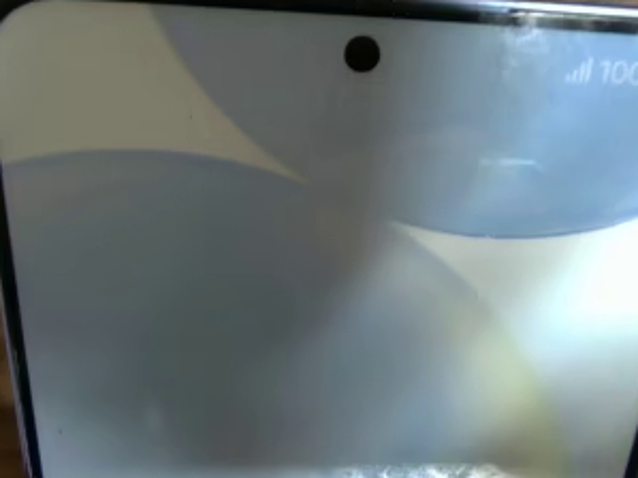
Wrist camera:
Query: How far back from the lens is pixel (634, 417) in m? Digits only.
Result: 0.077
Query: distance from camera to pixel (308, 269) in m? Digits only.
Result: 0.071
Query: What distance is pixel (39, 120) from the camera at in m? Digits only.
Result: 0.066
Query: What is the distance between the camera and pixel (312, 22) in m? Digits only.
Result: 0.063
Query: Tell me the distance from the viewpoint to pixel (549, 146). (in m) Digits only.
Result: 0.066
Query: Please tell me the depth of pixel (564, 73) as seen from the camera. (in m) Digits only.
Result: 0.064
Query: the depth at pixel (336, 7) in m? Digits only.
Result: 0.063
